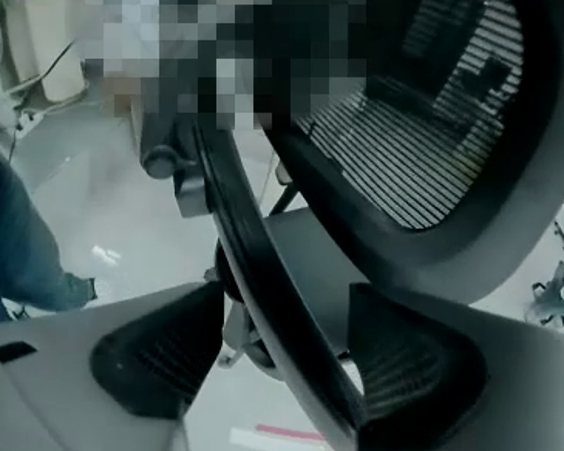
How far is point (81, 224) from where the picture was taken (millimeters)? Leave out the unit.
1020

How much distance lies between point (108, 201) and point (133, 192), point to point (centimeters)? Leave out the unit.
15.0

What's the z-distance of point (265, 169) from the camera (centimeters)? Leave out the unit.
111.6

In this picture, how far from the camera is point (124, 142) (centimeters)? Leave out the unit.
121.1

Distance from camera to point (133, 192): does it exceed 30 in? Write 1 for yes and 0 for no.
1

